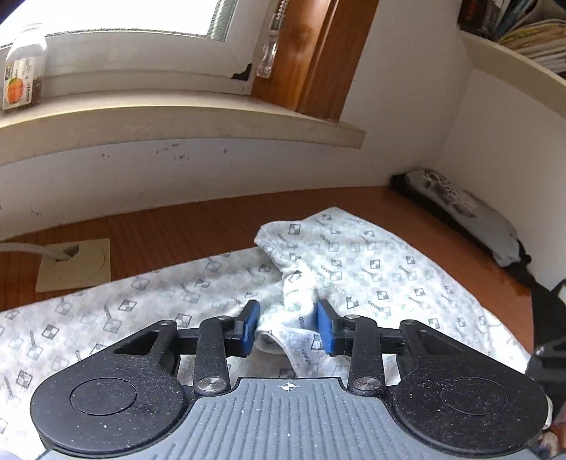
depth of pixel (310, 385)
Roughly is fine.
6 centimeters
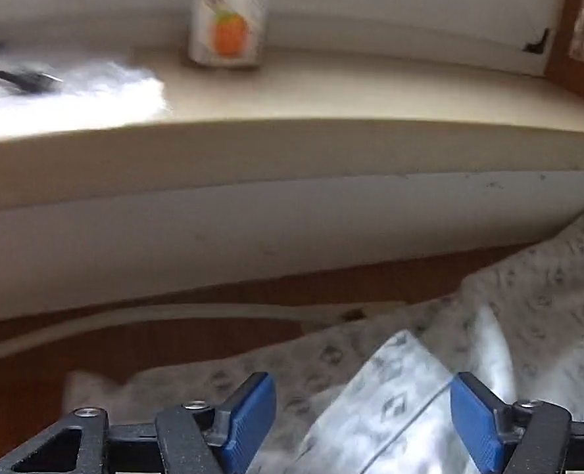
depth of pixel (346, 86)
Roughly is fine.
24 centimeters
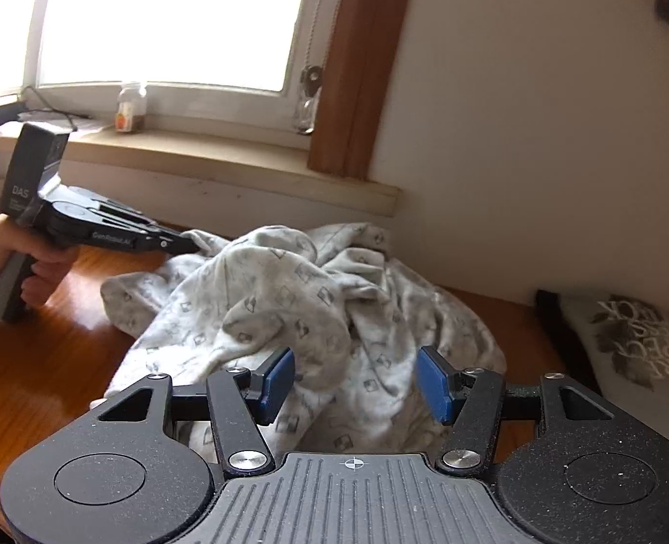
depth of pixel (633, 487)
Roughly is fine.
4 centimeters
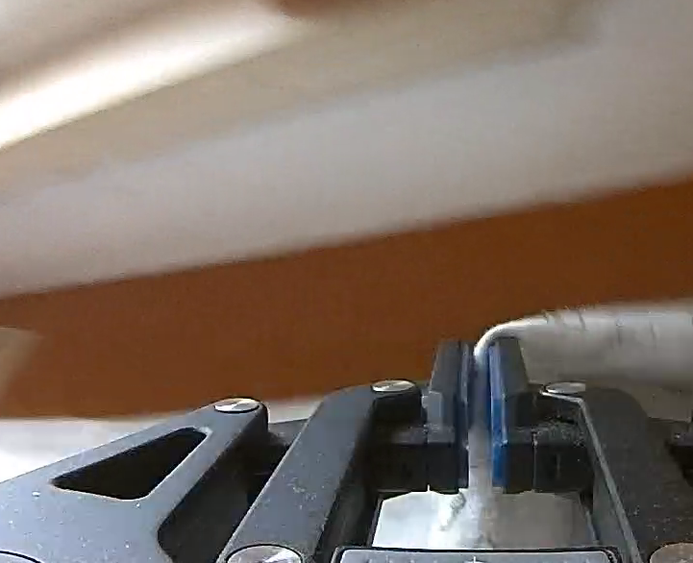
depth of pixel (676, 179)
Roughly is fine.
28 centimeters
